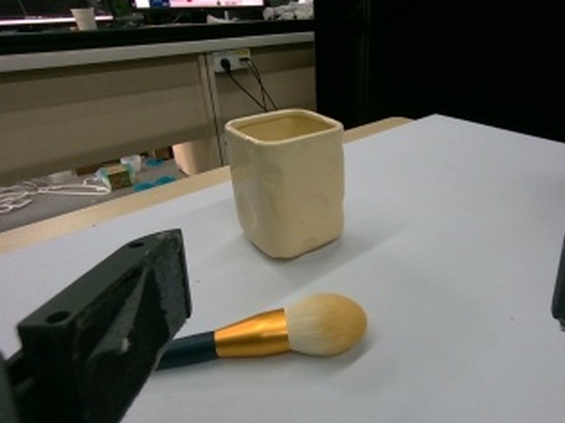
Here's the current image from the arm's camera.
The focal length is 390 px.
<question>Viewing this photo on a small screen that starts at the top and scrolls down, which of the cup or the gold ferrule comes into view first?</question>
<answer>the cup</answer>
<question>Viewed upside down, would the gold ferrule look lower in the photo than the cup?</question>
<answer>no</answer>
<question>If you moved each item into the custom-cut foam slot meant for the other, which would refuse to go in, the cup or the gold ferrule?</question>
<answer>the cup</answer>
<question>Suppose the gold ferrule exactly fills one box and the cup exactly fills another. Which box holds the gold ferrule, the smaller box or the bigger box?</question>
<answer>the smaller box</answer>
